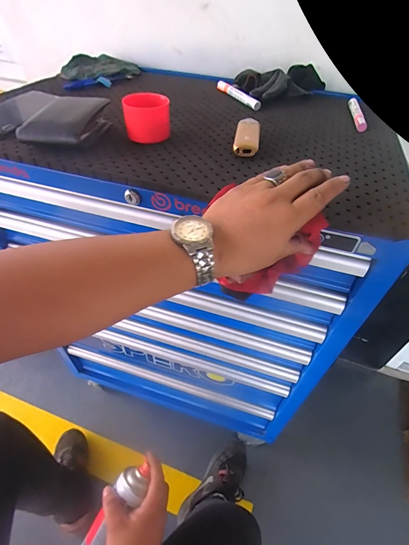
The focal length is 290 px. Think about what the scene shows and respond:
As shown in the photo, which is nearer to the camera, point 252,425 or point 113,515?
point 113,515

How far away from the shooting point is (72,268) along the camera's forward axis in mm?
249

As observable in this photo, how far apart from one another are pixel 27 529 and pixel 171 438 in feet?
1.568

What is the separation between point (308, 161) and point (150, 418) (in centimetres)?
110.6

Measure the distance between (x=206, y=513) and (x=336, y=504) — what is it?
28.30 inches

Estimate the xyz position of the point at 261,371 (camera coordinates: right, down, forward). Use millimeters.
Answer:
(121, 211, 624)

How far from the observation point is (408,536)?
2.869ft

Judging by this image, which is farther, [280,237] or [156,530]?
[156,530]

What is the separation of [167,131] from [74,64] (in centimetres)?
39.8

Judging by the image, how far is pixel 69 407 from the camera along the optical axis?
1.144 metres

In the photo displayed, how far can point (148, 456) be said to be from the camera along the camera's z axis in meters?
0.480

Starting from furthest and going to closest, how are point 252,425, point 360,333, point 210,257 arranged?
point 360,333 → point 252,425 → point 210,257

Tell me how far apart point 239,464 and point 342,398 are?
1.602ft

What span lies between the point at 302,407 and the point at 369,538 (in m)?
0.398

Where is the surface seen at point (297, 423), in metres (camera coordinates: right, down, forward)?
(0.355, 0.575, 1.119)

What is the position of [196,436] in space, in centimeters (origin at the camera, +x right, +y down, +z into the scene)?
(-3.0, 61.2, 109.4)

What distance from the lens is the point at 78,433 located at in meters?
0.984

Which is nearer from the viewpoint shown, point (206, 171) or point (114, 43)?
point (206, 171)

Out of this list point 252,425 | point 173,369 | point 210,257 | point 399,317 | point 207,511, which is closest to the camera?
point 210,257

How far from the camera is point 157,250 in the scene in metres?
0.270

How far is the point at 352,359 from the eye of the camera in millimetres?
1218

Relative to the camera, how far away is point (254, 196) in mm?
288

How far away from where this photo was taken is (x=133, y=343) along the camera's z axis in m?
0.703
